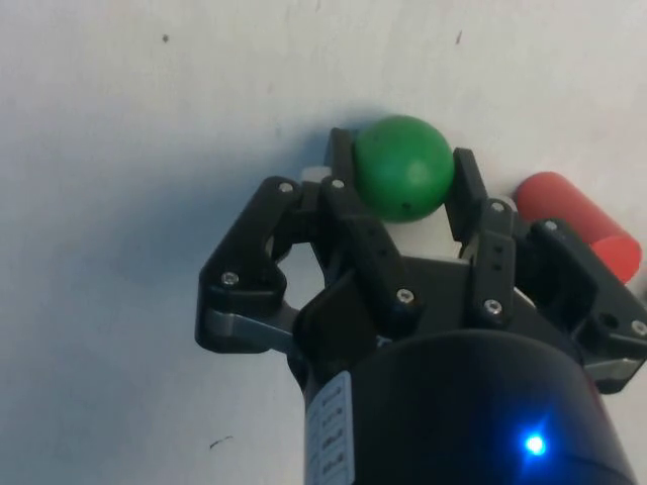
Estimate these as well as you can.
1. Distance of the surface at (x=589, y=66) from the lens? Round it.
The camera is 26 cm from the surface at (x=589, y=66).
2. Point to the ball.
(x=403, y=166)
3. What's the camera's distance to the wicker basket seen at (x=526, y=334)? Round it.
I can't see the wicker basket here.
